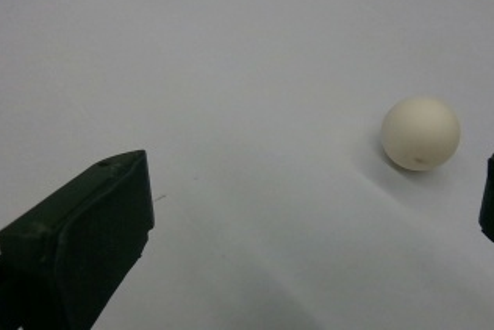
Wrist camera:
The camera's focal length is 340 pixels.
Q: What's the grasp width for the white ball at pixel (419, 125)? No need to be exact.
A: About 4 centimeters.
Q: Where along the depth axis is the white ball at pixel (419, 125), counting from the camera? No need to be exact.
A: That's 17 centimeters.
